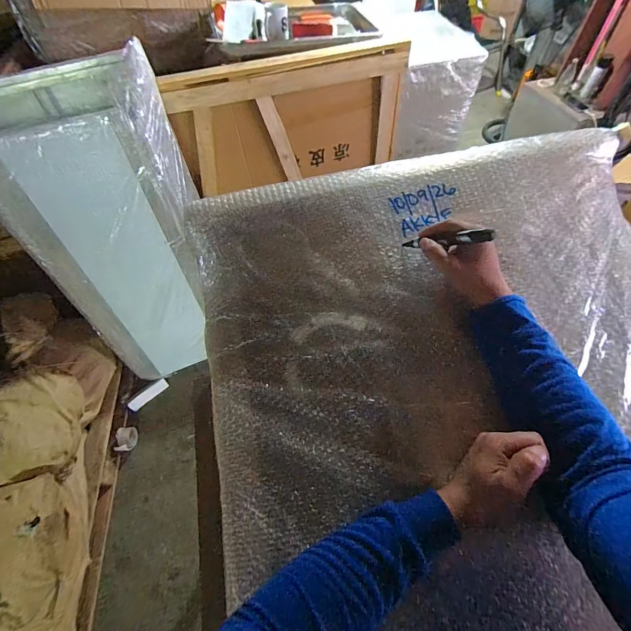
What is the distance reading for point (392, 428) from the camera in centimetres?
43.2

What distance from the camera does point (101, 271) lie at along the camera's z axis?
1.161 meters

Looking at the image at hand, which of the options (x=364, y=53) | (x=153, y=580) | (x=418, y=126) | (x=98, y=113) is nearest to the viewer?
(x=98, y=113)

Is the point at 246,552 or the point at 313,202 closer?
the point at 246,552

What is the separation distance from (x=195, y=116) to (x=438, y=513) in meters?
1.309

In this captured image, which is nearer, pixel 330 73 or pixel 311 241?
pixel 311 241

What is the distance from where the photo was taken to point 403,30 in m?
1.995

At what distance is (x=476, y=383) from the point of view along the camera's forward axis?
1.380 ft

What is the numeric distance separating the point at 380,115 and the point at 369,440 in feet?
4.296

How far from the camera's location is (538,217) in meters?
0.529

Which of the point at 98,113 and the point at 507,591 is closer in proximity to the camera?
the point at 507,591

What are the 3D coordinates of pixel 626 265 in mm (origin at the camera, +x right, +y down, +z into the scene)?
(490, -78, 532)

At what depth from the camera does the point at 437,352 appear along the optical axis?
44.7 cm

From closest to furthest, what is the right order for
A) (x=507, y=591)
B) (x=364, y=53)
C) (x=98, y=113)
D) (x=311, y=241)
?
(x=507, y=591) < (x=311, y=241) < (x=98, y=113) < (x=364, y=53)

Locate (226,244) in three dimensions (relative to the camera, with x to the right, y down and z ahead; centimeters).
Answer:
(-14.4, -11.4, 53.8)

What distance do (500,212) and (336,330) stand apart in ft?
1.054

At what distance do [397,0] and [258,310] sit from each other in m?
2.411

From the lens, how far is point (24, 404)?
1094 millimetres

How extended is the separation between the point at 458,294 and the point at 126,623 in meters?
1.616

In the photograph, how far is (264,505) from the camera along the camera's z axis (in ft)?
1.357

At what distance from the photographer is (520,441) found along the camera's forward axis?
13.32 inches

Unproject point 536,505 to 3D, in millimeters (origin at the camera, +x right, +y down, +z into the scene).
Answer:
(246, 212, 376)

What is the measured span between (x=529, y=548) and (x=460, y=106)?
2059mm
